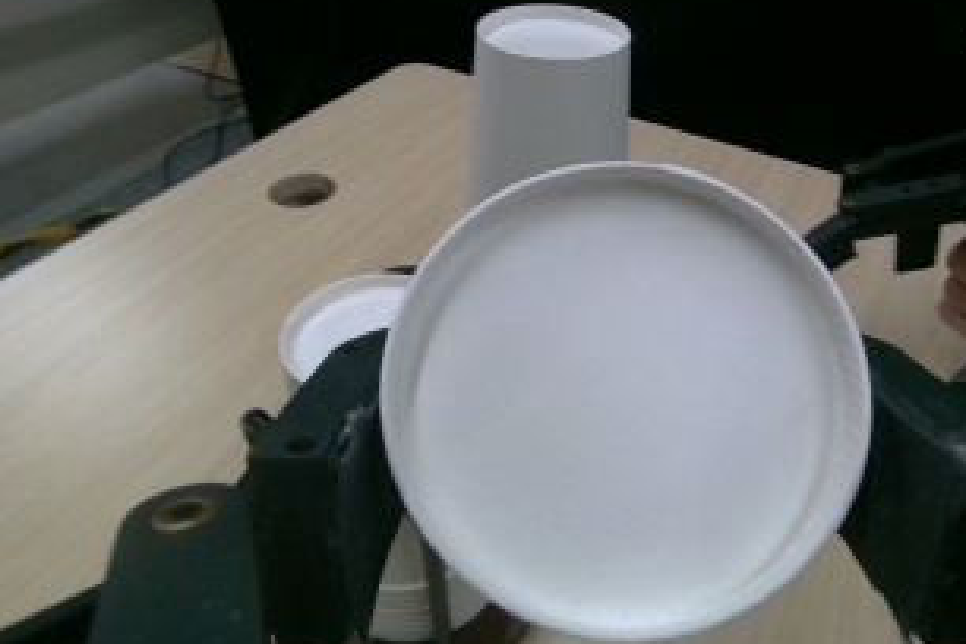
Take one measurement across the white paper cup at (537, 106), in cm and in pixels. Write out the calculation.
Real size ≈ 5.3 cm
Edges: (475, 103), (626, 111)
Size in the image = √((626 − 475)² + (111 − 103)²) = 151 px
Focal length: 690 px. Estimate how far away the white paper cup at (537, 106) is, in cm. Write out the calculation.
Distance from the camera = focal length × real size / size in the image = 690 × 5.3 / 151 = 24.2 cm
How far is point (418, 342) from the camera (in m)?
0.08
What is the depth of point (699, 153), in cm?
58.1
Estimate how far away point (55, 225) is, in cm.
156.8
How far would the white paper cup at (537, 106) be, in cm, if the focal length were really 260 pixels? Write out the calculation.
Distance from the camera = focal length × real size / size in the image = 260 × 5.3 / 151 = 9.1 cm
